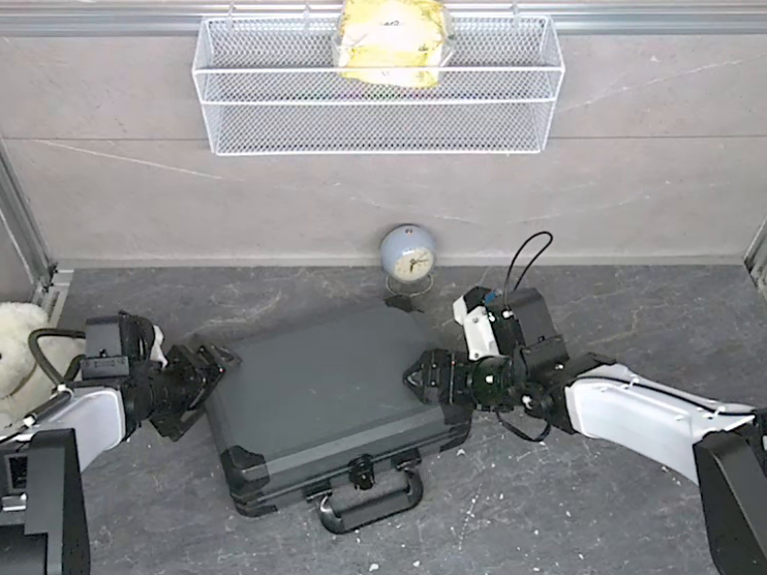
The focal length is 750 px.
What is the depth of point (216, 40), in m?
0.935
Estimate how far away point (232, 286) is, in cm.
120.8
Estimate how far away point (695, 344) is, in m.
1.131
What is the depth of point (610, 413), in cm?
66.2
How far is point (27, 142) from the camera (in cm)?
109.5
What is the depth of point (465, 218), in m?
1.202
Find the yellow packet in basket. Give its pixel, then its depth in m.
(390, 38), 0.877 m
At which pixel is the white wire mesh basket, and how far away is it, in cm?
(254, 91), 90.6 cm
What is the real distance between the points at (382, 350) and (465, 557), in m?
0.281
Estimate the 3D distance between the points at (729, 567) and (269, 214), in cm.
84.8
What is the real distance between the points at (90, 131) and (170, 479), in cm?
50.6
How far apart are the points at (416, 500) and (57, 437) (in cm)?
52.7
